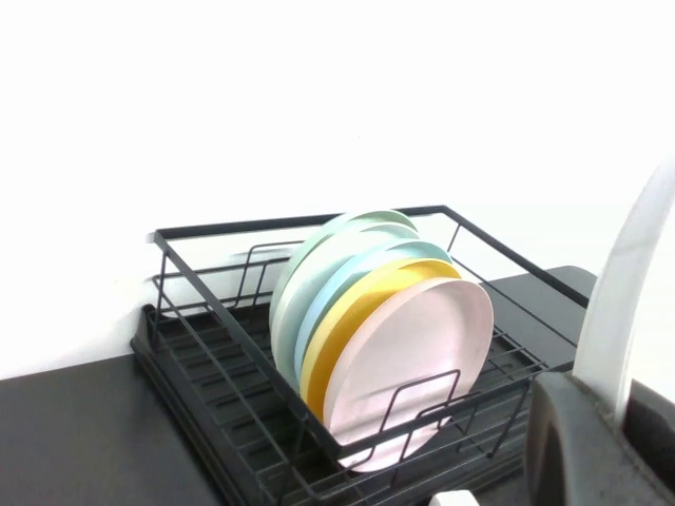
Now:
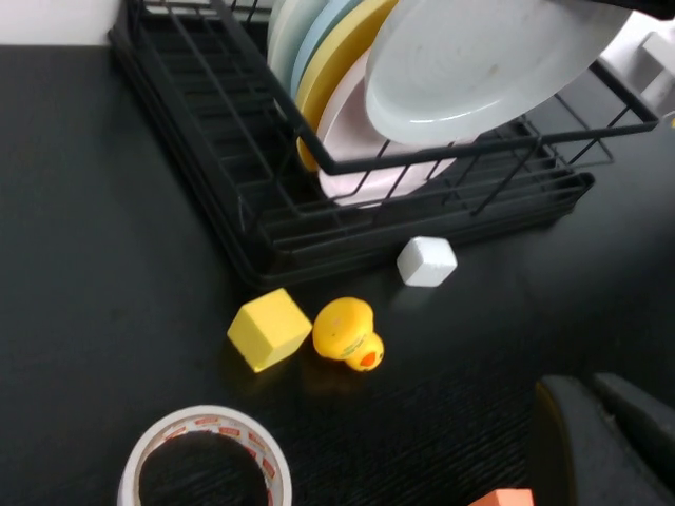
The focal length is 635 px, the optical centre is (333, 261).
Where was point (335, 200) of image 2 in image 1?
[352, 468]
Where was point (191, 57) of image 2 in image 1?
[204, 350]
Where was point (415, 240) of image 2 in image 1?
[436, 497]
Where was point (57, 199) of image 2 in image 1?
out of view
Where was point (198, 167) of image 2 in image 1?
[218, 458]
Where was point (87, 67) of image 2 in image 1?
[111, 379]
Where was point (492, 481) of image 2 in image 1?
out of view
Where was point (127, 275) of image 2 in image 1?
out of view
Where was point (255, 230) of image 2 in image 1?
out of view
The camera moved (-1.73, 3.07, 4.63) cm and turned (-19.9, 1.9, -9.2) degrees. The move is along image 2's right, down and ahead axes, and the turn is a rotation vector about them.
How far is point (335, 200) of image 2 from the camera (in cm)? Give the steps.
In image 1: (352, 468)
Lens distortion: small
Without the rotation = (352, 468) rotated by (19.9, -1.9, 9.2) degrees = (316, 240)
Parallax in y = 240 - 200 = 40 px
Pixels from centre = 240 - 261 = -21 px
Depth = (focal length × move down - pixels from centre × move ahead) / parallax = (635 × 3.07 - (-21) × 4.63) / 40 = (1949.45 - (-97.23)) / 40 = 2046.68 / 40 = 51.2 cm
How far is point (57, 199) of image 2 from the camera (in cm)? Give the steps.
In image 1: out of view, so can't triangulate
Depth ≈ 45.7 cm
